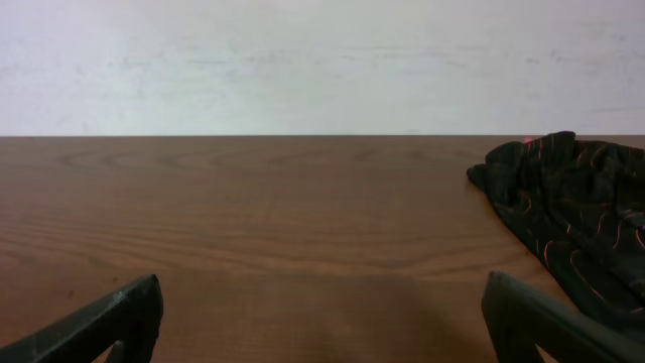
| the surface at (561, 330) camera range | 6.6 cm. |
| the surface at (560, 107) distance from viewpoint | 54.5 cm. |
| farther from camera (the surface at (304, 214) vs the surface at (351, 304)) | The surface at (304, 214). |
